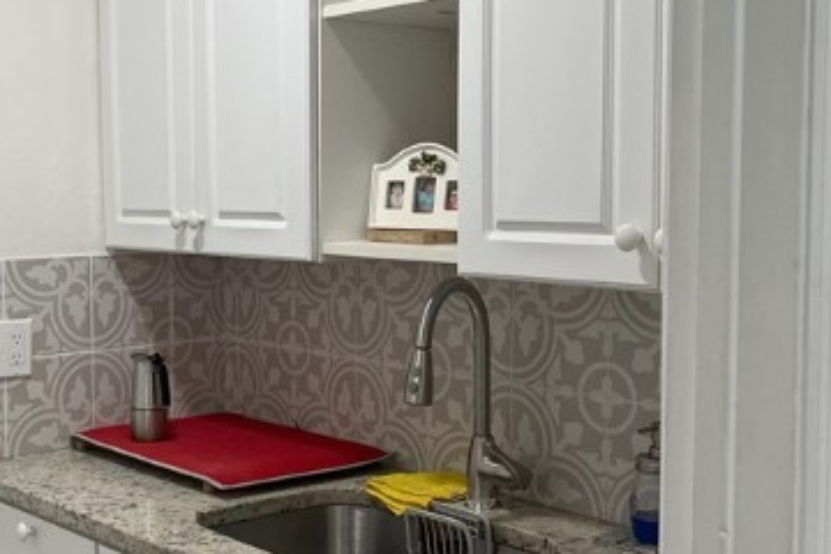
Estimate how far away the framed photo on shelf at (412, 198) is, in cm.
216.0
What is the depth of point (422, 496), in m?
2.26
